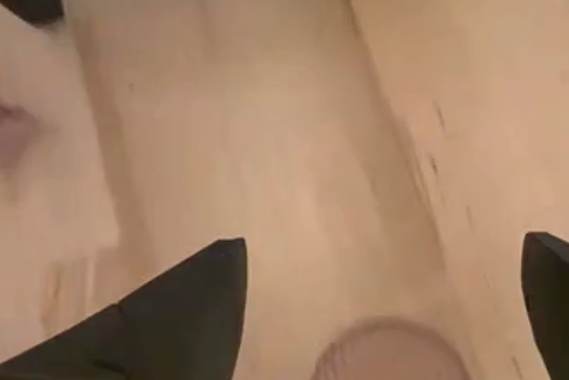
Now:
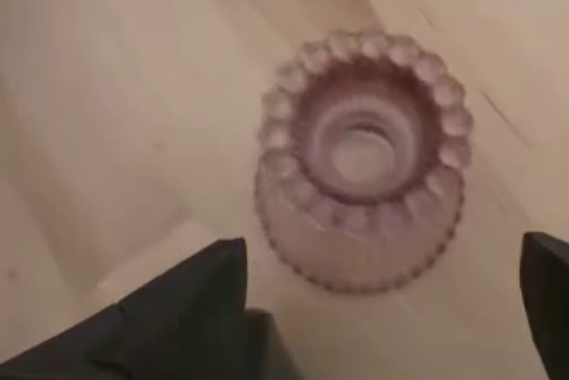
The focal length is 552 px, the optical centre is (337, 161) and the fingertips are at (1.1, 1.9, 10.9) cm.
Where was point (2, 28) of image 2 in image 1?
[160, 185]
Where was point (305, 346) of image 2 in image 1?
out of view
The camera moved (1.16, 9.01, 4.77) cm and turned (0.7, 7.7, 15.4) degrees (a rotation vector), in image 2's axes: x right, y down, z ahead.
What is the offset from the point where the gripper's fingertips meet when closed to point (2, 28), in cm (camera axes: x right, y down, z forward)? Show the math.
In image 1: (160, 185)
Lens distortion: small
With the camera's turn undone = (160, 185) rotated by (-0.7, -7.7, -15.4) degrees = (89, 252)
Parallax in y = 252 - 28 = 224 px
Pixels from centre = 252 - 161 = 91 px
Depth = (focal length * move down - pixels from centre * move ahead) / parallax = (552 * 9.01 - 91 * 4.77) / 224 = (4973.52 - 434.07) / 224 = 4539.45 / 224 = 20.3 cm
Right of the camera: about -12.5 cm
Down from the camera: about -5.0 cm
Offset = (right, down, depth) - fingertips = (-12.5, -5.0, 20.3) - (1.1, 1.9, 10.9) = (-13.6, -6.9, 9.4) cm
Between the fingers? no
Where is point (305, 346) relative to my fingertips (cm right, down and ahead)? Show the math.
In image 1: out of view, so can't triangulate
Estimated depth: about 17.8 cm
Right of the camera = (x - centre x) * depth / focal length = (305 - 337) * 17.8 / 552 = -1.0 cm
Down from the camera = (y - centre y) * depth / focal length = (346 - 161) * 17.8 / 552 = 6.0 cm
Offset = (right, down, depth) - fingertips = (-1.0, 6.0, 17.8) - (1.1, 1.9, 10.9) = (-2.1, 4.1, 6.9) cm
Between the fingers? no
